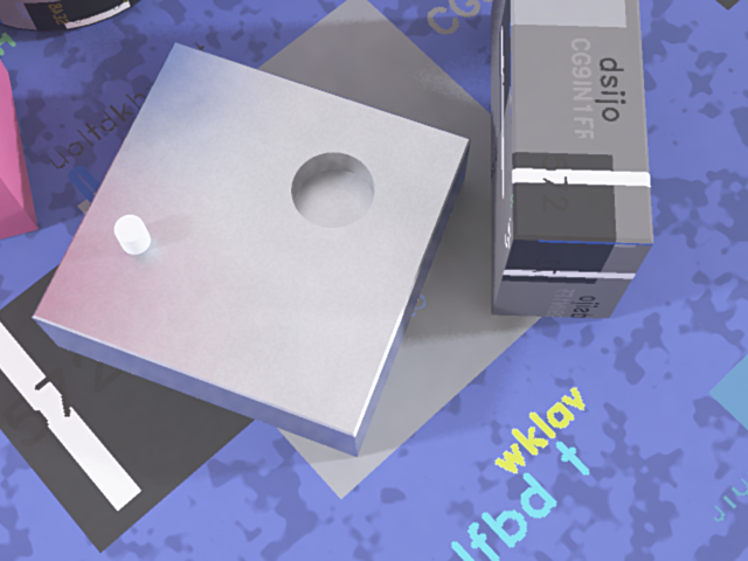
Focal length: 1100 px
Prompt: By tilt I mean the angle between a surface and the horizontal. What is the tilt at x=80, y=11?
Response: 90 deg

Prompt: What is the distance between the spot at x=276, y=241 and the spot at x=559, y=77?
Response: 75 mm

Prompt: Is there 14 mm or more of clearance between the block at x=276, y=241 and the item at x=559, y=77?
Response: No

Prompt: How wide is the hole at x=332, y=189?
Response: 20 mm

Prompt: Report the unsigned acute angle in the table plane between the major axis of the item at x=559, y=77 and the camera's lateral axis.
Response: 88 deg

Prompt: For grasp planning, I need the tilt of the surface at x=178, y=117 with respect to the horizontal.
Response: 0 deg

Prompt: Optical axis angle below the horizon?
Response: 69 deg

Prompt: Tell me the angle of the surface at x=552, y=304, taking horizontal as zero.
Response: 90 deg

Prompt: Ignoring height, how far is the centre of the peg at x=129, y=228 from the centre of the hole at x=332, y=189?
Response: 48 mm

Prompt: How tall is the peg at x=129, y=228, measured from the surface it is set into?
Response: 7 mm

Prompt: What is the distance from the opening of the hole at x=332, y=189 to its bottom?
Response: 9 mm

